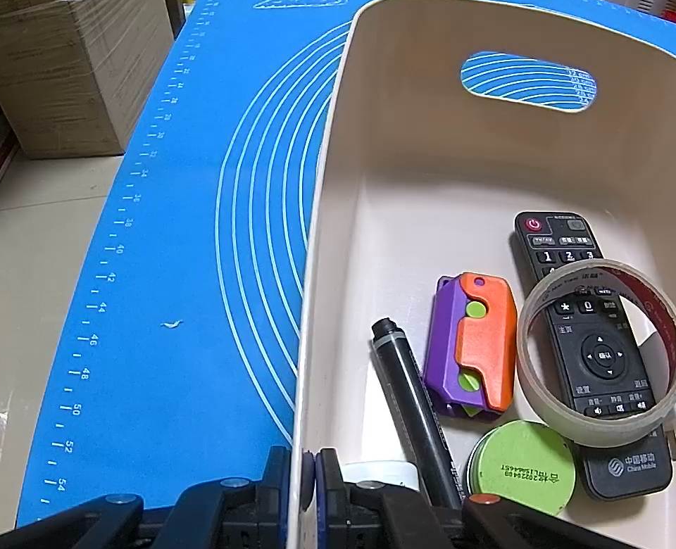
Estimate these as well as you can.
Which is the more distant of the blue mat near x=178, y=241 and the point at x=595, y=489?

The blue mat near x=178, y=241 sits farther back.

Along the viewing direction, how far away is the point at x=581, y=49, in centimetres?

24.6 centimetres or so.

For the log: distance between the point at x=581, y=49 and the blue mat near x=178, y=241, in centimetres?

I get 25.0 centimetres.

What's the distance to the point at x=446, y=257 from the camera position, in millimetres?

About 287 millimetres.

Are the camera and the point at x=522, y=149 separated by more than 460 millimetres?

no

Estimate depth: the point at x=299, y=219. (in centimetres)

The camera is 30.1 centimetres from the point at x=299, y=219.

